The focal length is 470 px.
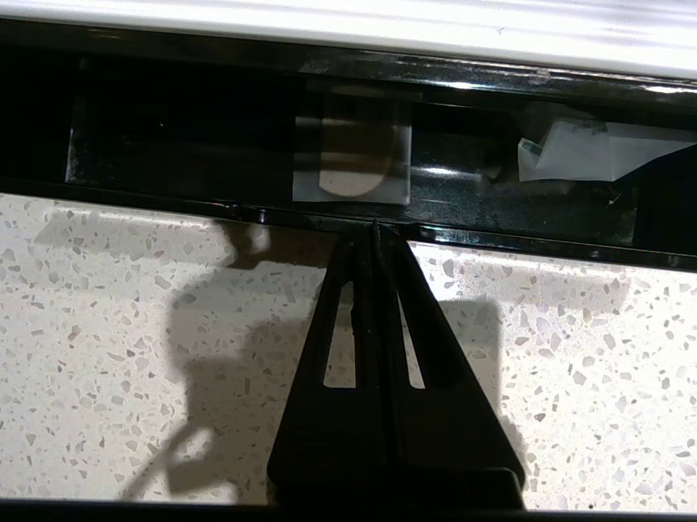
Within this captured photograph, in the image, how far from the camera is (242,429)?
0.172m

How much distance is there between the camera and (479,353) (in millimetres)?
169

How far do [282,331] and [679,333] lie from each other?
14.1 cm

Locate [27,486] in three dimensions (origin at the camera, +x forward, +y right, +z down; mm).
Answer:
(175, -124, 88)

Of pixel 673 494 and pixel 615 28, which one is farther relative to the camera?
pixel 673 494

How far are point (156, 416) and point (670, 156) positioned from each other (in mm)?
191

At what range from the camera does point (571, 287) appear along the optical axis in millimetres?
169

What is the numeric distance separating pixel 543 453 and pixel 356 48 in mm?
148

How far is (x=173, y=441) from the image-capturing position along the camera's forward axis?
17.3 cm

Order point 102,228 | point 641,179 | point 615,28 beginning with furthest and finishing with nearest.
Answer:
point 102,228, point 641,179, point 615,28

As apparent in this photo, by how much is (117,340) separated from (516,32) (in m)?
0.164

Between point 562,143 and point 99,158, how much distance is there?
0.495 ft

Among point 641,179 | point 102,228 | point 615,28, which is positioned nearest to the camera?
point 615,28

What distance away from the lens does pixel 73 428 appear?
0.174 m

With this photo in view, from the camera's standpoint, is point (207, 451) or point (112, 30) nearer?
point (112, 30)

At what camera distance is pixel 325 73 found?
10.5 cm

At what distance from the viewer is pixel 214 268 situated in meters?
0.174

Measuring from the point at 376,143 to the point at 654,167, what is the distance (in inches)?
3.38

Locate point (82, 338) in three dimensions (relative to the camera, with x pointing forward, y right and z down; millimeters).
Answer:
(175, -102, 30)

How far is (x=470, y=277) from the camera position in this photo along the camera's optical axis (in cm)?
17.0

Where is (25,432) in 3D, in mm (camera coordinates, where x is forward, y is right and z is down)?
(175, -125, 66)

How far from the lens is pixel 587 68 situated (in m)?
0.103
